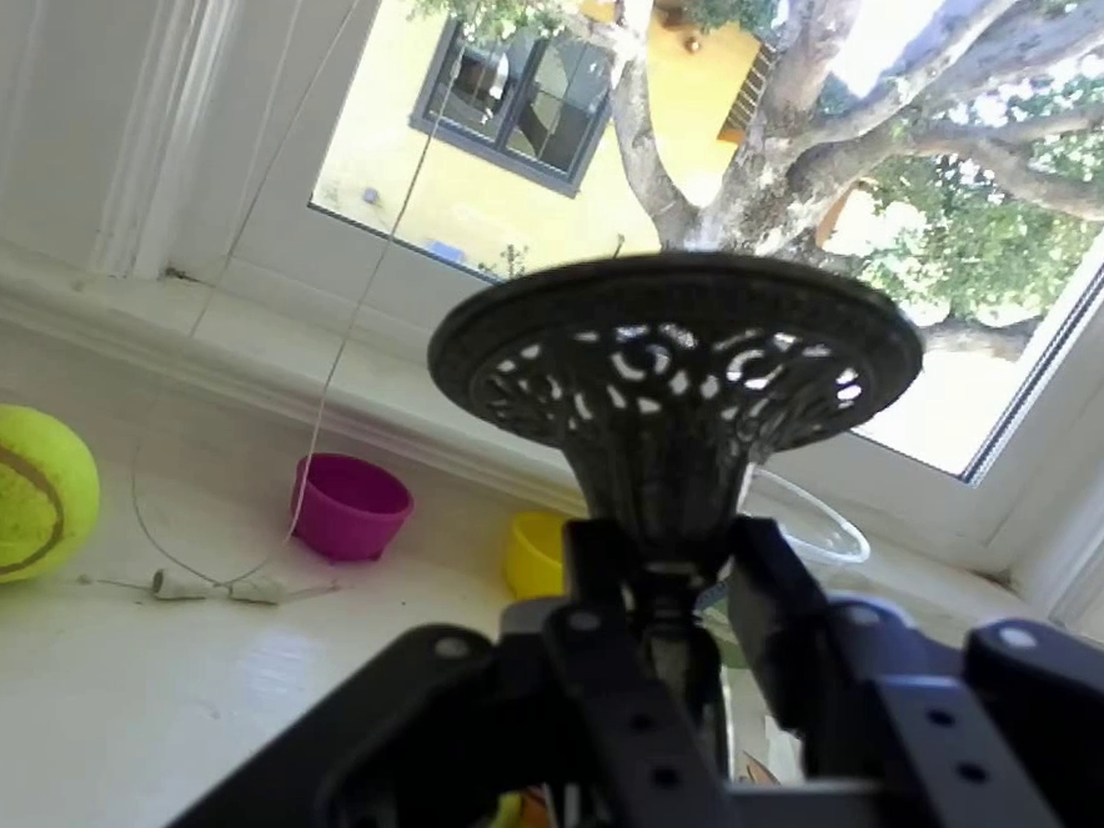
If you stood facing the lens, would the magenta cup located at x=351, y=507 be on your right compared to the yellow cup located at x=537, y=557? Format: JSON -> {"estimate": "yes"}
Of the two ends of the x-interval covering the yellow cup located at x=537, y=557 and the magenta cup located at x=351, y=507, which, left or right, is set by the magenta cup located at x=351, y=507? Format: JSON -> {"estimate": "left"}
